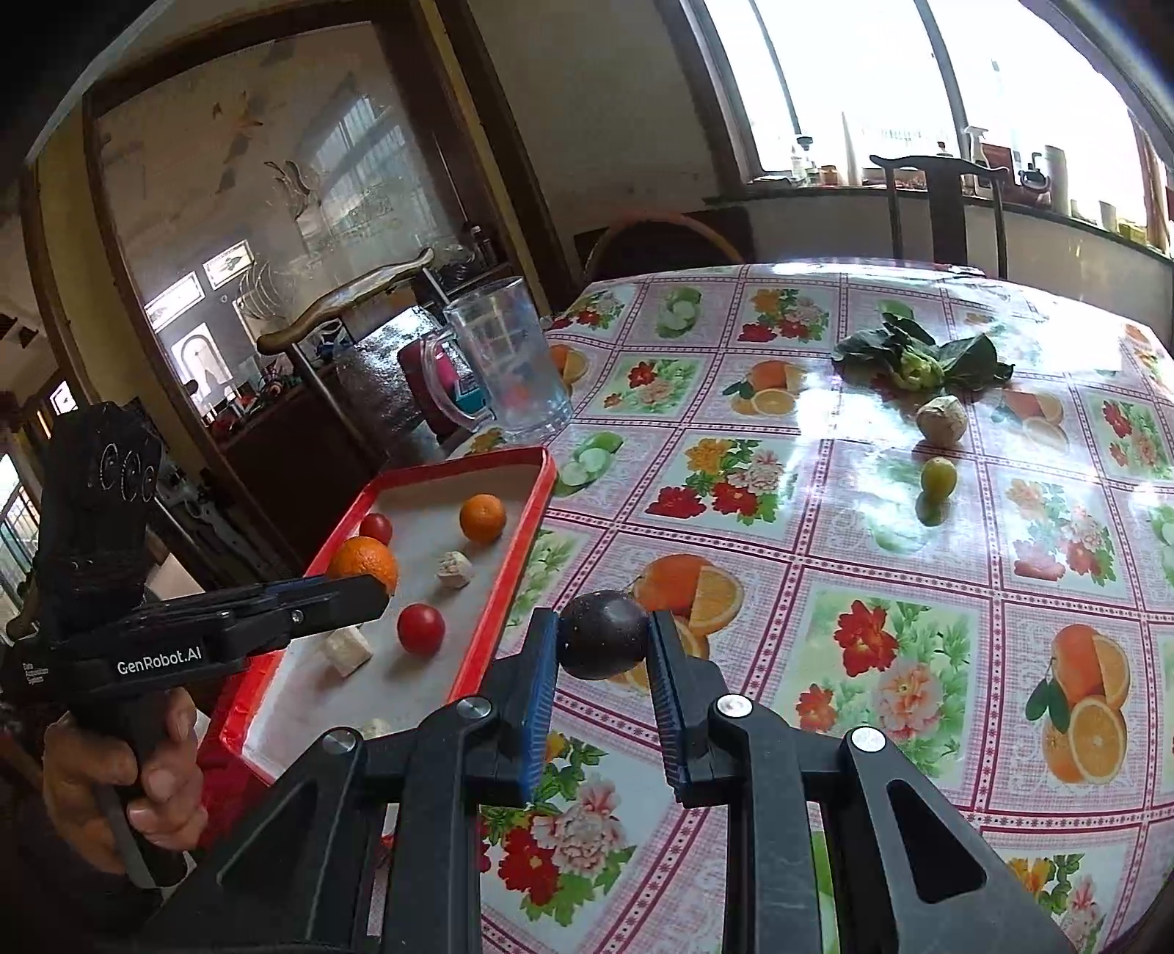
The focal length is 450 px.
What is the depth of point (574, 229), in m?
1.725
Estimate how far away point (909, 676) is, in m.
0.164
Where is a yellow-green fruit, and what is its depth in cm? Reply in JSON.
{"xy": [939, 478], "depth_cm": 22.3}
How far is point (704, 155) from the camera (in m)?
1.266
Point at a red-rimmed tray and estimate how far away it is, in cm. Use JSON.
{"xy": [287, 697], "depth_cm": 26.2}
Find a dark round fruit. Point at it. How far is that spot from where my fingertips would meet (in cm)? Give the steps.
Where the fingertips would meet: at (603, 628), depth ≈ 12.9 cm
Dark round fruit: at (601, 627), depth ≈ 11.9 cm
Ahead = object depth - fingertip depth = 11.9 - 12.9 = -1.0 cm
Right of the fingertips ≈ -0.1 cm
Down from the fingertips ≈ -0.3 cm
Distance = √(ahead² + right² + down²) = √((-1.0)² + (-0.1)² + (-0.3)²) = 1.0 cm
